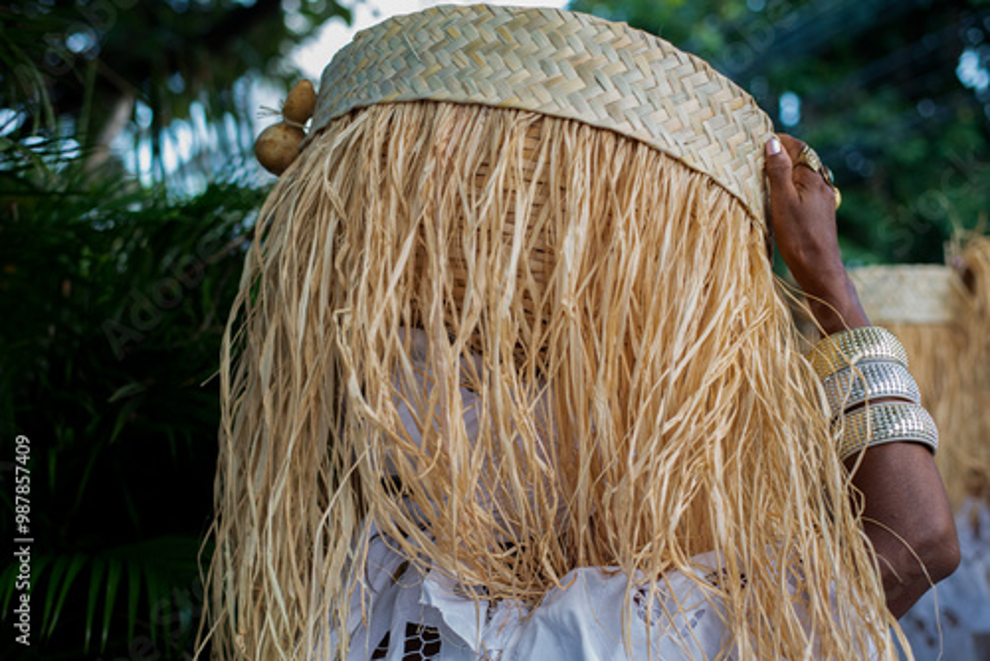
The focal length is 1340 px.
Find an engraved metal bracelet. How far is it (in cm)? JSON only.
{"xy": [886, 426], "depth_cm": 98.6}
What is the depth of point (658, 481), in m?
0.94
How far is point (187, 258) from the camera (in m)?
1.46
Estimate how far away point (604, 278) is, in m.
0.97
